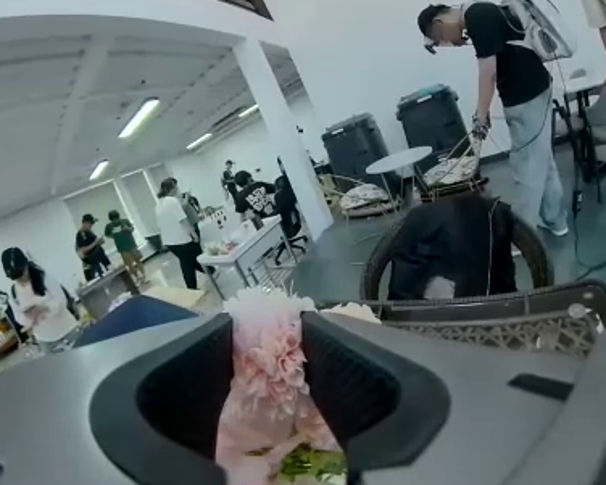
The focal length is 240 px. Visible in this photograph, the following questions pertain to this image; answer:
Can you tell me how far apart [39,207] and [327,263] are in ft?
19.195

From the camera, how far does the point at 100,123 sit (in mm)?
2552

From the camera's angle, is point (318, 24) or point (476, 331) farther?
point (318, 24)

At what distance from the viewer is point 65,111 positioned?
1788mm

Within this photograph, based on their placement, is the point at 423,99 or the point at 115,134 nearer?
the point at 423,99

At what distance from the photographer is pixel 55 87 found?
1.332 metres

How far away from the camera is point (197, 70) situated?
2.668 metres

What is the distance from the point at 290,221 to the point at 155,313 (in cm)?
246.9

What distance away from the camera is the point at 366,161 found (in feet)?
8.182

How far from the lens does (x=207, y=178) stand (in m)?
5.346

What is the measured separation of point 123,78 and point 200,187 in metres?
3.488

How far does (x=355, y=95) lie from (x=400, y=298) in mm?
2852

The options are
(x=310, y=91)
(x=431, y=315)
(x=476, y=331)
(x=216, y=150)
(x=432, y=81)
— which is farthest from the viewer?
(x=216, y=150)

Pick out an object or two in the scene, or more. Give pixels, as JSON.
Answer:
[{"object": "blossoms", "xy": [273, 431]}]

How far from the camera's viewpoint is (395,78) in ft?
7.992

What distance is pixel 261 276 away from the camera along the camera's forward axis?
2.668 m

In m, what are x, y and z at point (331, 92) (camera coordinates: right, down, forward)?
(0.420, -1.937, 2.819)

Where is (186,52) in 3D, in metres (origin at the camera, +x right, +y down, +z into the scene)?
(-1.333, -2.207, 2.093)
